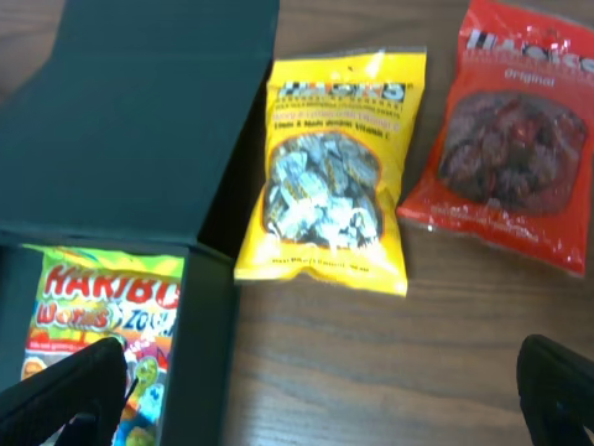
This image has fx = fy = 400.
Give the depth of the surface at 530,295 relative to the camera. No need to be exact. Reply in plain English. 0.24 meters, roughly.
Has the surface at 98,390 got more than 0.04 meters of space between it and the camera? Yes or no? Yes
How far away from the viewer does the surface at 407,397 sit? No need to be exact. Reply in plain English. About 0.25 meters from the camera.
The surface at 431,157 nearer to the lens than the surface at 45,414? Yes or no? No
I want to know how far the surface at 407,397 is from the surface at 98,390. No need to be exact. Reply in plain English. Around 0.21 meters, point to point.
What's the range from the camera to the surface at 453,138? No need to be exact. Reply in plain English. 0.25 meters or so.
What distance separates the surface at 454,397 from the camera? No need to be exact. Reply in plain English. Maybe 0.24 meters.
